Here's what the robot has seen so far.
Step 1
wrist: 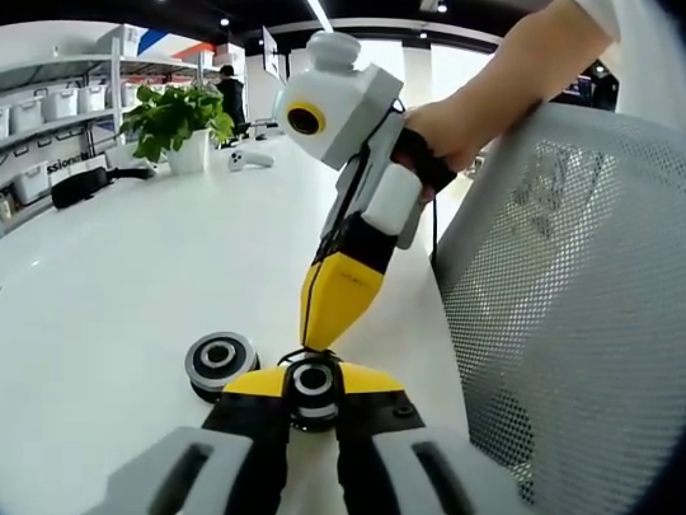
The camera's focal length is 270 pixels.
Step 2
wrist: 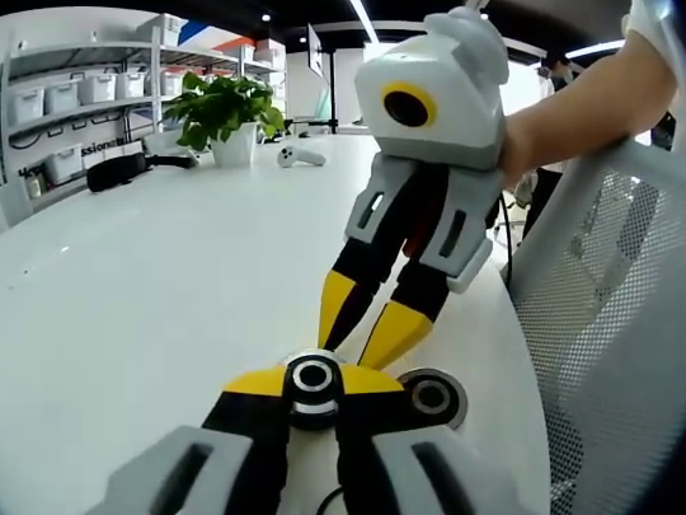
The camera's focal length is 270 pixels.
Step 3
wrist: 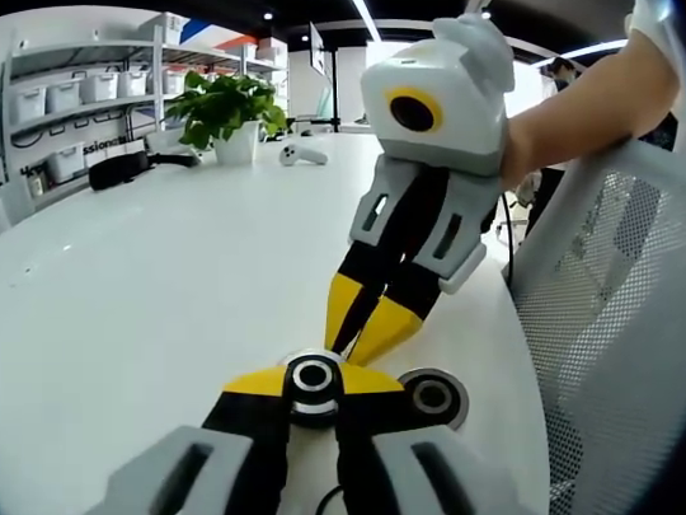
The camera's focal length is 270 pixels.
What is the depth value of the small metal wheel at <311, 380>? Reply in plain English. Seen from the camera, the small metal wheel at <311, 380> lies at a depth of 121 mm.
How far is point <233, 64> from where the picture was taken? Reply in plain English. Point <233, 64> appears at a camera distance of 2821 mm.
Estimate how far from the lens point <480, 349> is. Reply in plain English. The distance from the camera to point <480, 349> is 161 mm.
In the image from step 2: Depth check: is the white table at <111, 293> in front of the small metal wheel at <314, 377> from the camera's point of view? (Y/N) N
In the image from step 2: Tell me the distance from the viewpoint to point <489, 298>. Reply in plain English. From where the picture was taken, point <489, 298> is about 210 mm away.
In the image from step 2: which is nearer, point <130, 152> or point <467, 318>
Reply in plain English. Of point <130, 152> and point <467, 318>, the lower depth value goes to point <467, 318>.
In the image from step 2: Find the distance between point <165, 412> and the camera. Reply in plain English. The depth of point <165, 412> is 107 mm.
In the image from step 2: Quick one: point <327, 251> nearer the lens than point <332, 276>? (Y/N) N
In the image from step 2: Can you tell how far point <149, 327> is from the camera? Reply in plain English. The distance from the camera to point <149, 327> is 160 mm.
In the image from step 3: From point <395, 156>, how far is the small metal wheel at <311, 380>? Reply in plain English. The straight-line distance between point <395, 156> and the small metal wheel at <311, 380> is 136 mm.
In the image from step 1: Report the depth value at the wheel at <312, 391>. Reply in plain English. Relative to the camera, the wheel at <312, 391> sits at a depth of 113 mm.
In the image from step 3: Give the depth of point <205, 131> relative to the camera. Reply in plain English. Looking through the camera, point <205, 131> is about 617 mm away.
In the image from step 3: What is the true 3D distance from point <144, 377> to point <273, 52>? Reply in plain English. The distance of point <144, 377> from point <273, 52> is about 4799 mm.
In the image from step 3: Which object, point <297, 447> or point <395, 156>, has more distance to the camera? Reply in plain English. Between point <297, 447> and point <395, 156>, the more distant from the lens is point <395, 156>.
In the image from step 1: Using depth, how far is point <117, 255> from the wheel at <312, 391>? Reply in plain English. Measured point to point, point <117, 255> and the wheel at <312, 391> are 317 mm apart.
